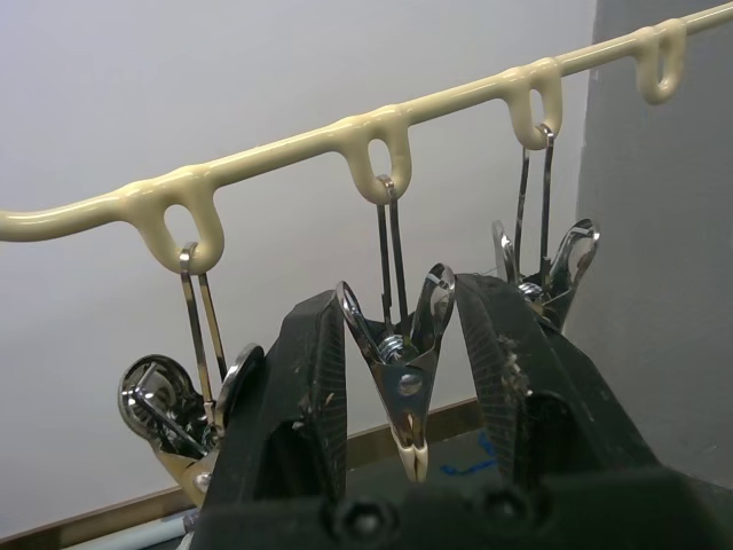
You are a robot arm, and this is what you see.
Query: I want to know how far point (512, 393) is from the camera. Report lengths in inches. Roughly is fine.
Result: 3 in
Query: Depth order question: does point (237, 165) come after point (575, 40) going away from the camera? Reply YES or NO.
Result: NO
Query: Estimate the distance from the camera to point (34, 222). Report lengths in inches. Roughly is fine.
Result: 4 in
Query: the depth at point (519, 337) (inches)? Roughly is fine.
Result: 3 in
Query: How distant is point (34, 222) from point (512, 393) (inches)? Roughly is fine.
Result: 5 in
Query: Find the distance between point (329, 362) and the camera. Report lengths in inches. Roughly is fine.
Result: 3 in
